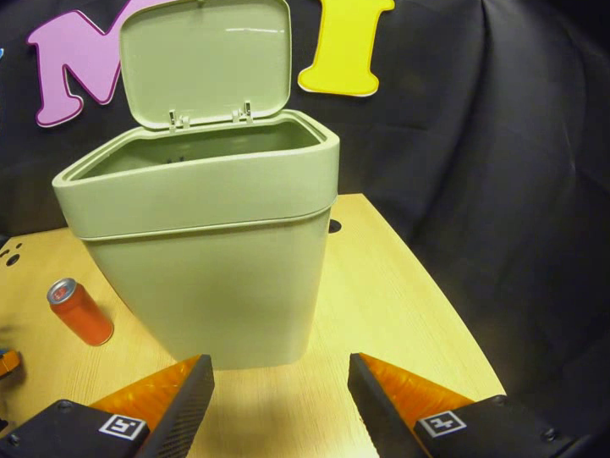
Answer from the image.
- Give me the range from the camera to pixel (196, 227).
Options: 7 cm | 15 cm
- 15 cm
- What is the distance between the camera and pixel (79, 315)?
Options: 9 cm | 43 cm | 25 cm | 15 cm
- 25 cm
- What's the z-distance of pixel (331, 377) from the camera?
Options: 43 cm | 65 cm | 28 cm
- 28 cm
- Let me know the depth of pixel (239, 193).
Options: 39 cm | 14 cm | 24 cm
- 14 cm
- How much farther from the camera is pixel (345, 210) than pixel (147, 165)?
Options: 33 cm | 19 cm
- 33 cm
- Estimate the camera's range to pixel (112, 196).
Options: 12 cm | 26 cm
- 12 cm
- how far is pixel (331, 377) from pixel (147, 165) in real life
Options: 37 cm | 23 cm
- 37 cm
